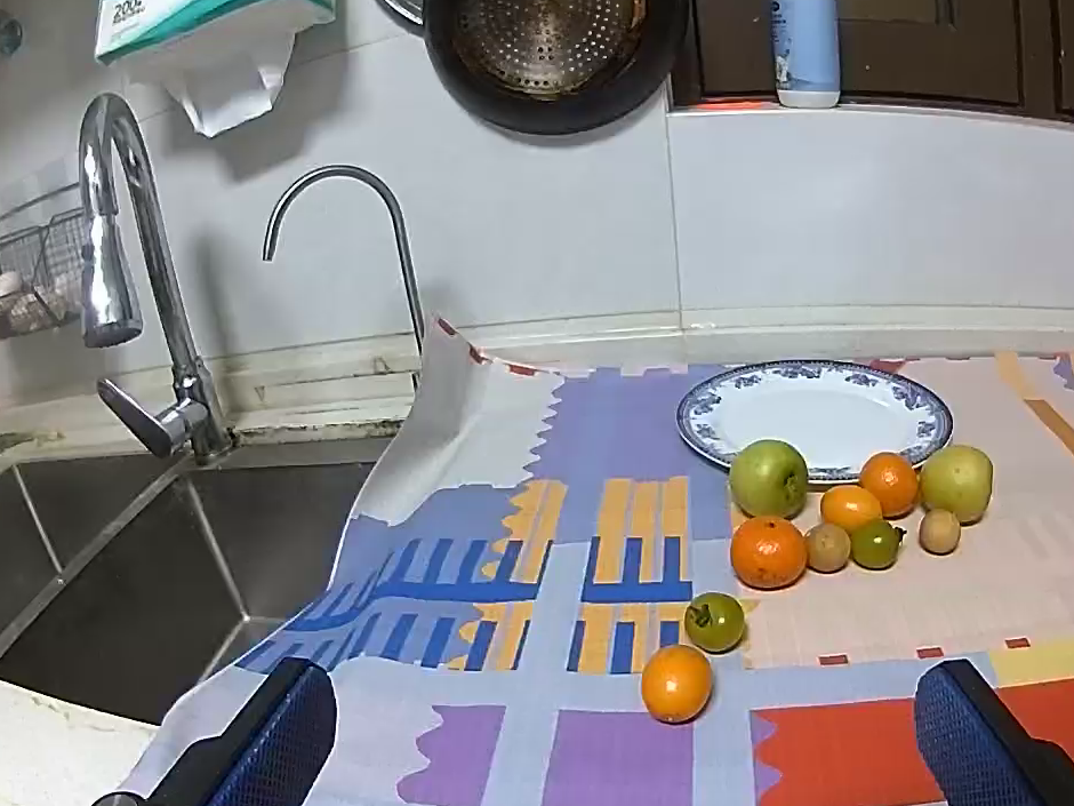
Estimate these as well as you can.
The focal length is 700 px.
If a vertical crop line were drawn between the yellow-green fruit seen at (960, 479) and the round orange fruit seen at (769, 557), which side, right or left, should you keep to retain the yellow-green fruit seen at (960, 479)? right
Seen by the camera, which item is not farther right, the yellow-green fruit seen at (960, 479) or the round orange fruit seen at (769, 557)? the round orange fruit
